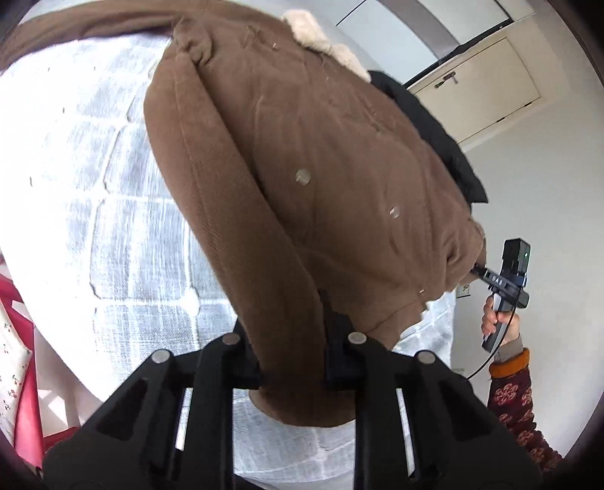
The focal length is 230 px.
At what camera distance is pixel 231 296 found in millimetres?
86

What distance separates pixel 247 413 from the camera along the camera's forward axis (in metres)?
0.105

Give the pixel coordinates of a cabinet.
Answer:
(483, 83)

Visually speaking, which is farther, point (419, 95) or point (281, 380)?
point (419, 95)

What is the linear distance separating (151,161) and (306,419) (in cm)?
16.5

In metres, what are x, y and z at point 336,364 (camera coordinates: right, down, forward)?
(0.014, 0.041, 0.068)

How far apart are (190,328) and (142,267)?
0.136 feet

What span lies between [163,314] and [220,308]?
33 mm

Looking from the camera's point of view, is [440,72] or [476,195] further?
[440,72]

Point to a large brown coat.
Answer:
(302, 158)

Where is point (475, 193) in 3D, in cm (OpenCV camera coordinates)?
(50.8, -12.8, 49.1)

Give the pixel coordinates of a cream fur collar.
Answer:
(325, 38)

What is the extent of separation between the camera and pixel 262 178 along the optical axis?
15.5cm

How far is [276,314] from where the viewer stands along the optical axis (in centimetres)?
8.4

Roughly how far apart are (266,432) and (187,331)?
8.0cm

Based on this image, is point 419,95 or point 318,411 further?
point 419,95

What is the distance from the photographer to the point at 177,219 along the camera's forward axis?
0.411ft

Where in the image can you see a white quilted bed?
(94, 189)

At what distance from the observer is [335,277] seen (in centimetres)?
16.5

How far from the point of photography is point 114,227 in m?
0.099

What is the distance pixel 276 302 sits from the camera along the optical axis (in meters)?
0.086
